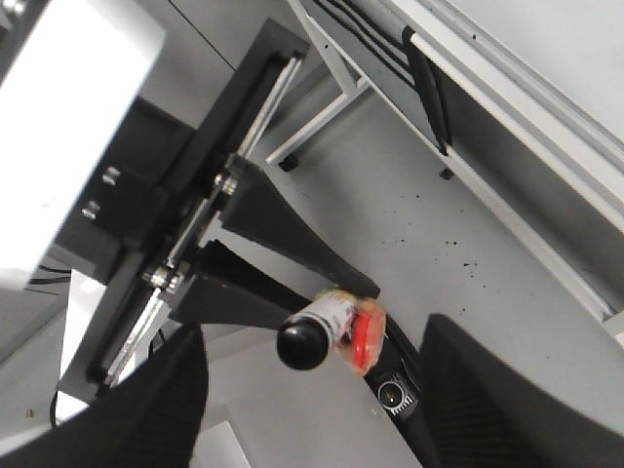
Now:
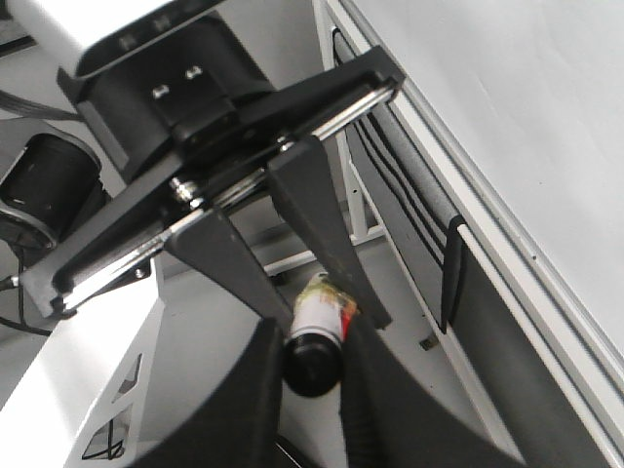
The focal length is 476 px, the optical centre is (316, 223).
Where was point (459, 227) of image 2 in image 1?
[412, 38]
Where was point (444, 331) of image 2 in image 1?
[445, 153]
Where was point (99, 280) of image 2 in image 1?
moved
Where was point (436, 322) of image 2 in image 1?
[436, 147]
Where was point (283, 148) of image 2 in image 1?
moved
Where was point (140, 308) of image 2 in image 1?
hidden
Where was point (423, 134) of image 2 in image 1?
out of view
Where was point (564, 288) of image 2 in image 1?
[509, 57]
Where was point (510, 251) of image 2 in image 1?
[457, 41]
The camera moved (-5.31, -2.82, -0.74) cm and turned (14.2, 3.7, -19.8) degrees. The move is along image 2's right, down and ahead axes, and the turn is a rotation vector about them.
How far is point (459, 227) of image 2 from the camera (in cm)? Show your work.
Match in image 1: (412, 38)
Lens distortion: small
Without the rotation = (412, 38) rotated by (-14.2, -3.7, 19.8) degrees = (410, 198)
Disparity in x = 410 - 459 = -49 px
Pixels from centre = 410 - 316 = 94 px
Depth = (focal length * move right - pixels from centre * move ahead) / disparity = (476 * (-5.31) - 94 * (-0.74)) / (-49) = (-2527.56 - (-69.56)) / (-49) = -2458 / (-49) = 50.2 cm
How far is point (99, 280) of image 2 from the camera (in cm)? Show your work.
Match in image 1: it moved, so can't triangulate
Depth ~ 16.6 cm
